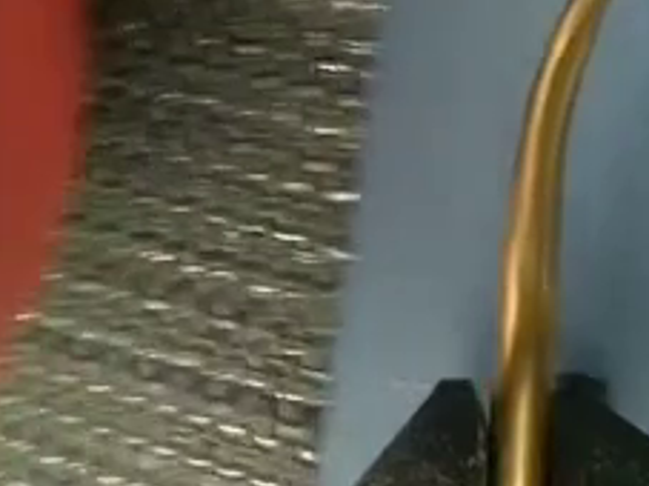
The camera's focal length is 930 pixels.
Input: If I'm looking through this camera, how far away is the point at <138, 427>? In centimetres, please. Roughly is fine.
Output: It's roughly 14 cm from the lens.
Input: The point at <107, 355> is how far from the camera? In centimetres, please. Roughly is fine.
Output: Maybe 14 cm.
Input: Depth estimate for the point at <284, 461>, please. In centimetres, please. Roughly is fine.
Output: 13 cm or so.
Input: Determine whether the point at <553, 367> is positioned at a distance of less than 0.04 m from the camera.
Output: No
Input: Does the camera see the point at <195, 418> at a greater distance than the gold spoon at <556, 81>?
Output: Yes
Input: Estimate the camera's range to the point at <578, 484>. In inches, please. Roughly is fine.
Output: 3 in or so.
